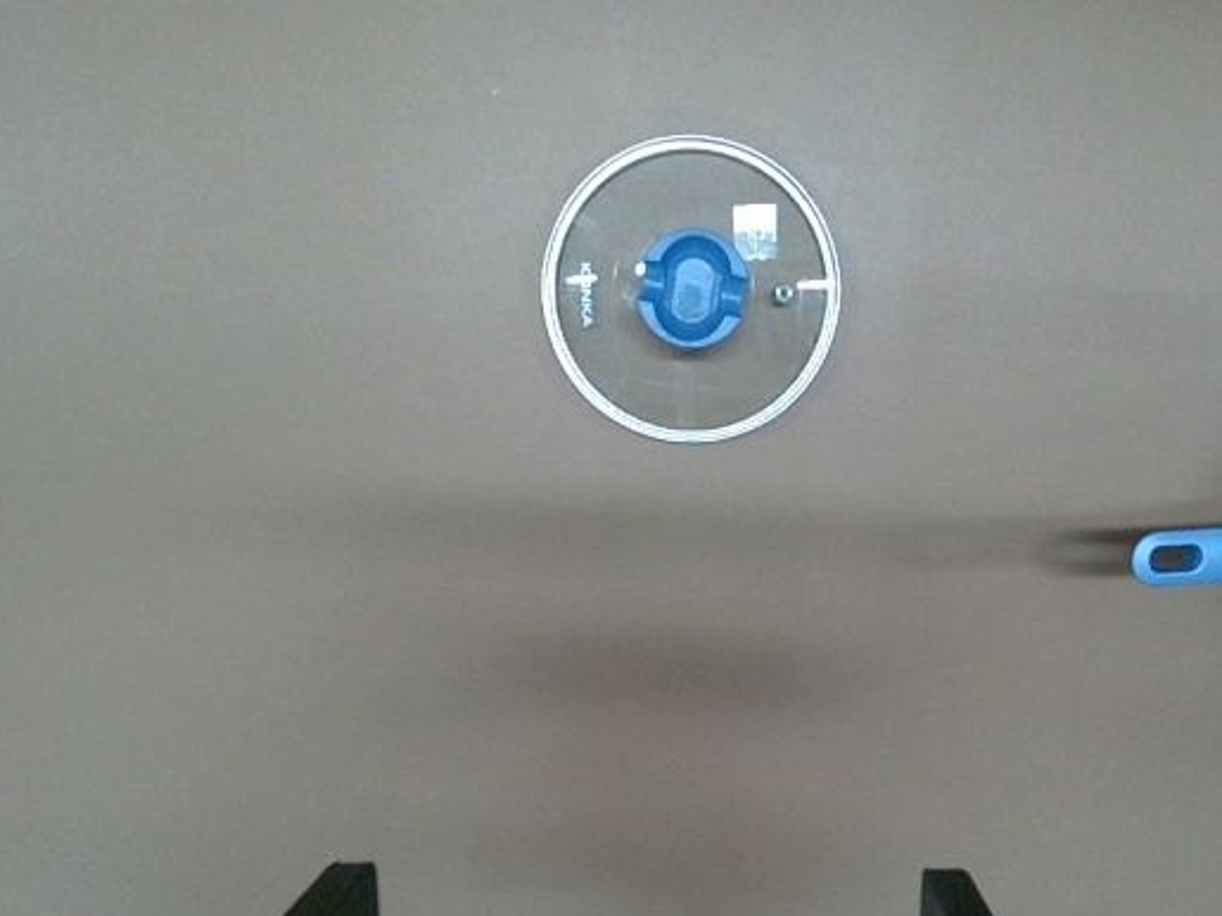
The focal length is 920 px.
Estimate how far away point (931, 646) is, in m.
0.586
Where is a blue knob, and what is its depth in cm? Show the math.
Position in the image: (691, 300)
Edge pixels: (687, 348), (701, 228)
Span in the image = √((701 − 687)² + (348 − 228)²) = 121 px
Real span ≈ 6.2 cm
Distance = focal length × real span ÷ span in the image = 920 × 6.2 ÷ 121 = 47.1 cm
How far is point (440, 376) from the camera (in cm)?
53.9
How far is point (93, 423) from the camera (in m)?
0.538
